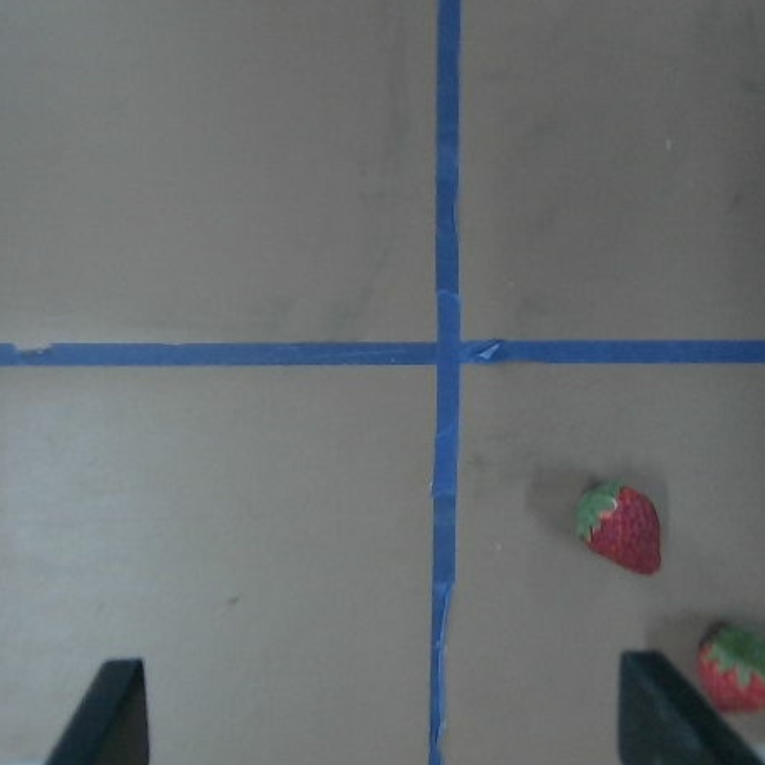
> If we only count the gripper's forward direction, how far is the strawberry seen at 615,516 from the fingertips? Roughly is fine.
16 centimeters
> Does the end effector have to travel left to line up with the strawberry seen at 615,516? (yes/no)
No
